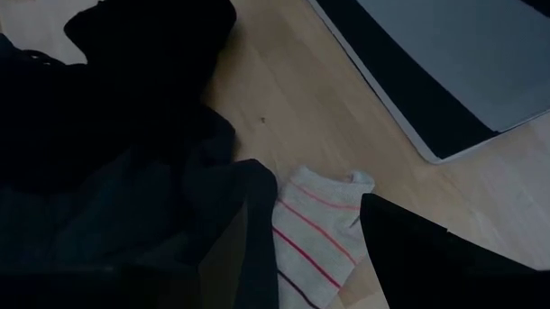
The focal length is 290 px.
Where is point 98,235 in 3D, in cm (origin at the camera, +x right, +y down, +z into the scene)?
(-9.5, 4.4, 15.8)

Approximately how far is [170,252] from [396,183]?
0.213 metres

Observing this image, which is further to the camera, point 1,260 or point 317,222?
point 317,222

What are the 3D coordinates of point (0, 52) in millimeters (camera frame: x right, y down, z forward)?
(-203, -75, 217)

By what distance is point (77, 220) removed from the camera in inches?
6.30

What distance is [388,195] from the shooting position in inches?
9.22

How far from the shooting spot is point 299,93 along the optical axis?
10.65 inches

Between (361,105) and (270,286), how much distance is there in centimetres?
17.0

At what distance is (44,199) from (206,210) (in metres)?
0.095

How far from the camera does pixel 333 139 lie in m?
0.253

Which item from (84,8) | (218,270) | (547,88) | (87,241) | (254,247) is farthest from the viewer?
(84,8)

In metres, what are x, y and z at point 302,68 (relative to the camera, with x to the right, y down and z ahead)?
(0.026, -0.082, 0.280)

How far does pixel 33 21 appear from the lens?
0.310 metres

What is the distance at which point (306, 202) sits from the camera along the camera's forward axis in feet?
0.737

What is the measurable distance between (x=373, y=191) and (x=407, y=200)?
0.027 metres

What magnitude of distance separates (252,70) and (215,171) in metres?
0.114

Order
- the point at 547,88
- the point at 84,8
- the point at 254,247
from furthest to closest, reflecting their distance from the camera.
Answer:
the point at 84,8 → the point at 254,247 → the point at 547,88

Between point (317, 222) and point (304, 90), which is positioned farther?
point (304, 90)

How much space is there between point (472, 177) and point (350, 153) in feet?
0.331

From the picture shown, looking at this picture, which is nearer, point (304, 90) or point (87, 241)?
point (87, 241)

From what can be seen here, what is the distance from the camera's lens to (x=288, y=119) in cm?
26.1

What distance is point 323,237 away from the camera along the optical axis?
215 millimetres

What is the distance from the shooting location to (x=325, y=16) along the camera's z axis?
0.293 meters
